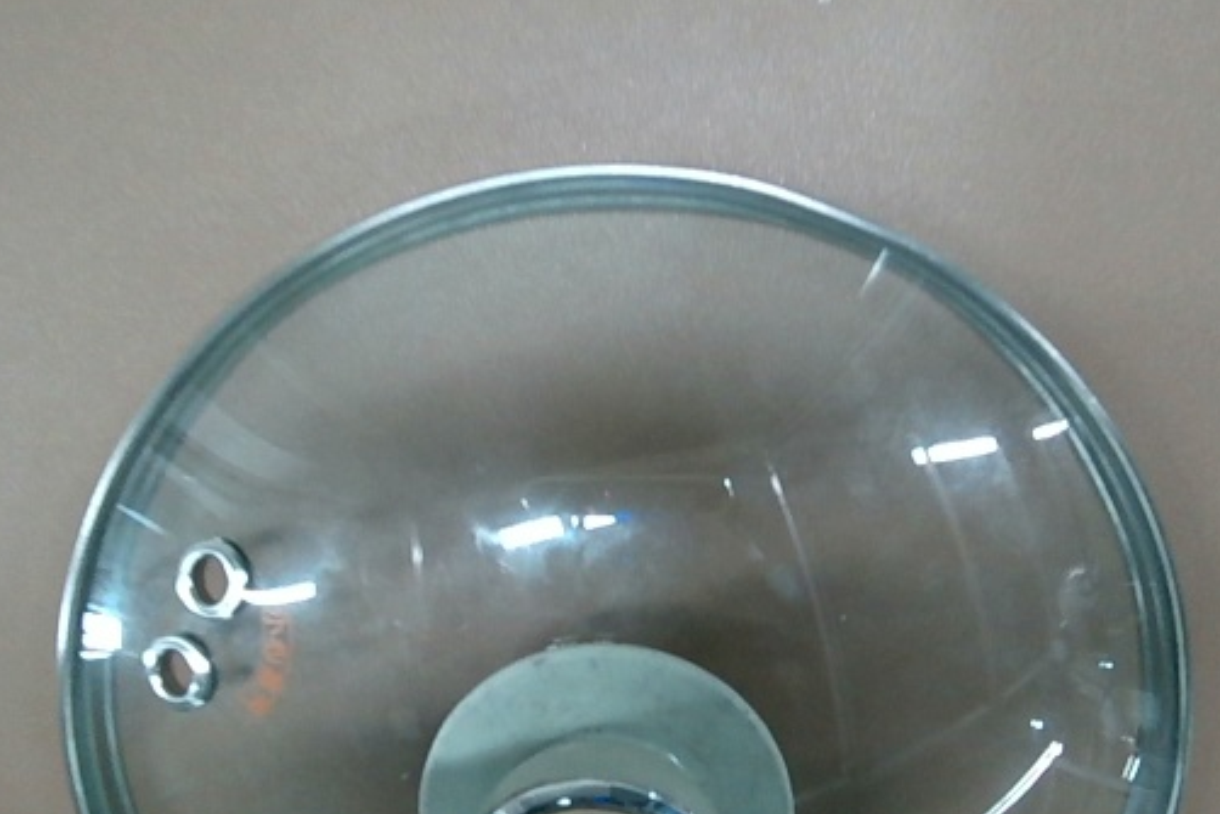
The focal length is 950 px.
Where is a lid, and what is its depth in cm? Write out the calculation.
Location: (693, 421)
Opposite edges: (64, 623), (1179, 623)
Size in the image = 1179 − 64 = 1115 px
Real size ≈ 23.5 cm
Distance = focal length × real size / size in the image = 950 × 23.5 / 1115 = 20.0 cm
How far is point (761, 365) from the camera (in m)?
0.190
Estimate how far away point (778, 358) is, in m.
0.190
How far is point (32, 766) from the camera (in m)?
0.212
